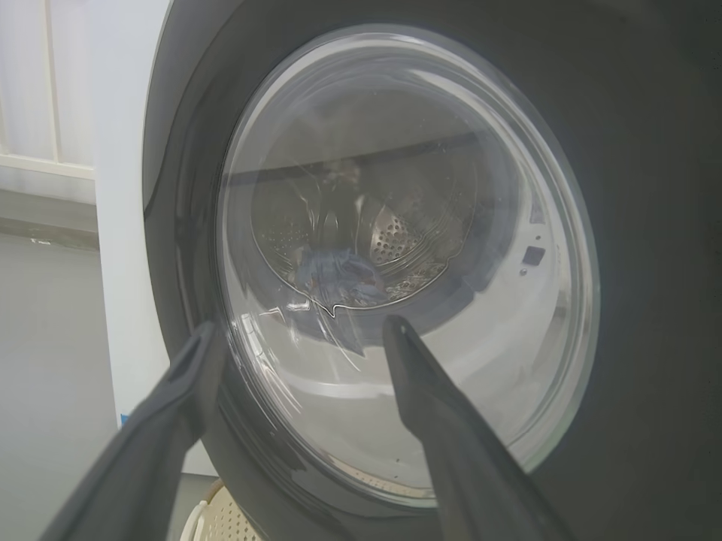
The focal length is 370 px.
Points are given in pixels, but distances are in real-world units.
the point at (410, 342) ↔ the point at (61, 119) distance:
1393 millimetres.
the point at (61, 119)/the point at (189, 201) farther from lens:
The point at (61, 119).
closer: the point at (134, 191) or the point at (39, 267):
The point at (134, 191).
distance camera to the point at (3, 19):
877 millimetres.
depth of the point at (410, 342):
92 millimetres.
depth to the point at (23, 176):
1090 millimetres.
